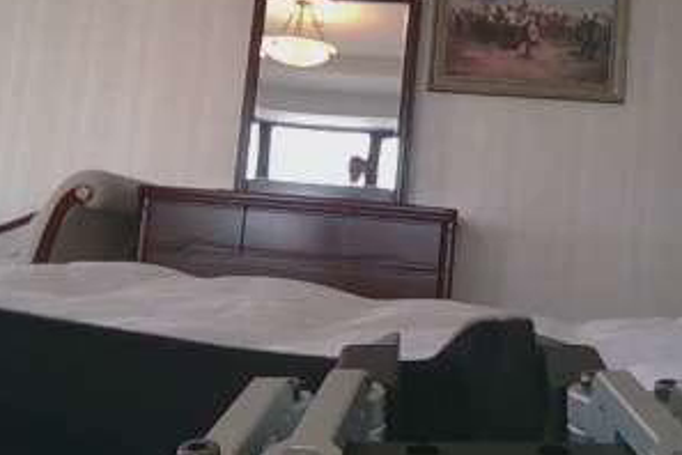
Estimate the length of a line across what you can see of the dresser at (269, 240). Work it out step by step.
Physical size ≈ 112.7 cm
Edge pixels: (141, 229), (452, 256)
Apparent size = sqrt((452 - 141)^2 + (256 - 229)^2) = 312 px
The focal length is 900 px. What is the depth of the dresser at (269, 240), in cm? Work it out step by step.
Distance = focal length * physical size / apparent size = 900 * 112.7 / 312 = 325.1 cm
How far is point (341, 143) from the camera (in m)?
3.699
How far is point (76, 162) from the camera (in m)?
3.781
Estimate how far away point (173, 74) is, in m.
3.804
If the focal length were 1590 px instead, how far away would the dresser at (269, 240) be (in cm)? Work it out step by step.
Distance = focal length * physical size / apparent size = 1590 * 112.7 / 312 = 574.3 cm
